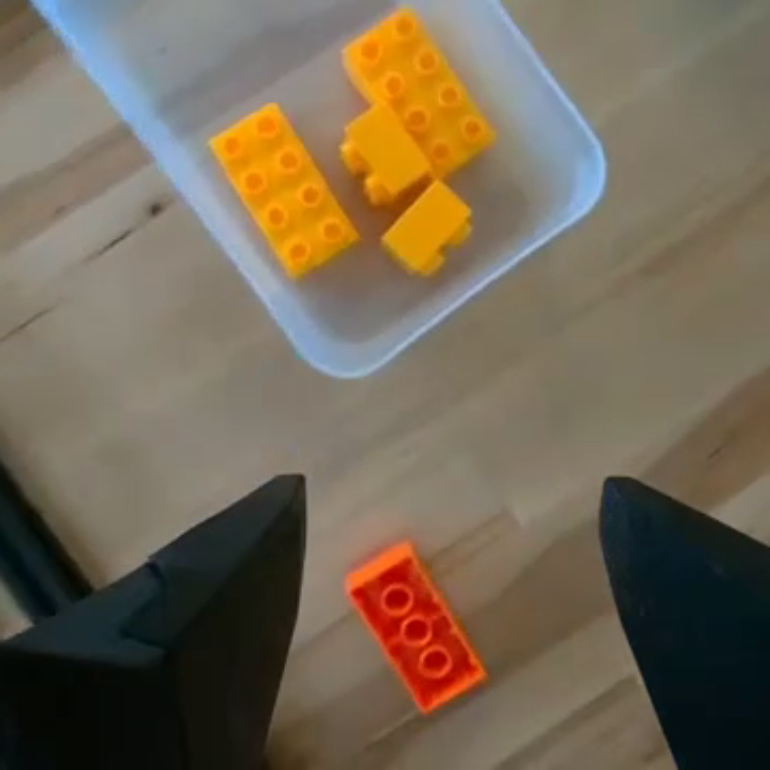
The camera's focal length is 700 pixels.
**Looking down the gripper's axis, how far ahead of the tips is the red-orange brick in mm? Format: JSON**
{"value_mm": 148}

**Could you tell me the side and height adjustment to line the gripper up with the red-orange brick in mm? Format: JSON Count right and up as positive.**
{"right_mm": -4, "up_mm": -141}

